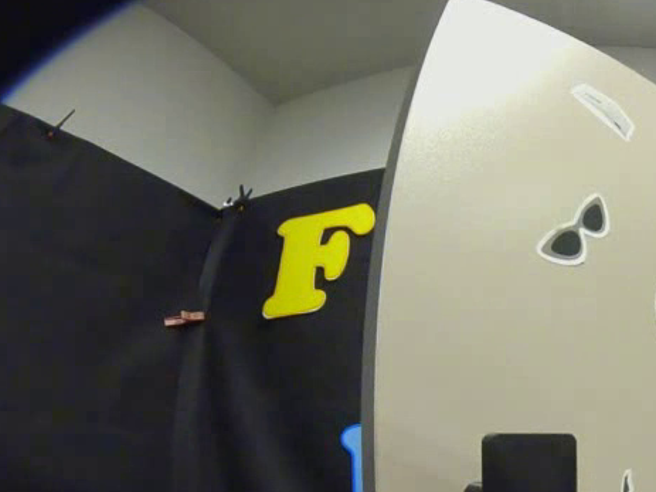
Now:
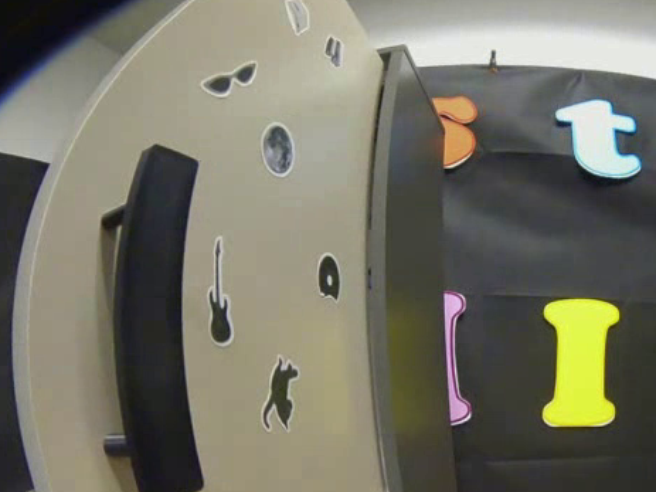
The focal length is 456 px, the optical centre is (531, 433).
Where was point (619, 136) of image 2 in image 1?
out of view
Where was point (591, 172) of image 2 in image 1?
out of view
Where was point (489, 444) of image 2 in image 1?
out of view
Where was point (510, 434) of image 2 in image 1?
out of view
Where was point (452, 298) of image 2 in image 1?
out of view
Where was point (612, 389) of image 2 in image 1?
out of view
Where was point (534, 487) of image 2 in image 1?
out of view
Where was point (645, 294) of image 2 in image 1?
out of view
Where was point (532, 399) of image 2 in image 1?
out of view
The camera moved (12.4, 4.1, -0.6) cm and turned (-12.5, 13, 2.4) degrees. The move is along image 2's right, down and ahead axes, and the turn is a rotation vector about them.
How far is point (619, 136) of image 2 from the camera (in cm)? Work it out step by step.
Same point in image 1: out of view, so can't triangulate
Depth by eye: about 33.2 cm
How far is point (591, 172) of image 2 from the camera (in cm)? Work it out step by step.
Same point in image 1: out of view, so can't triangulate
Depth by eye: about 33.6 cm
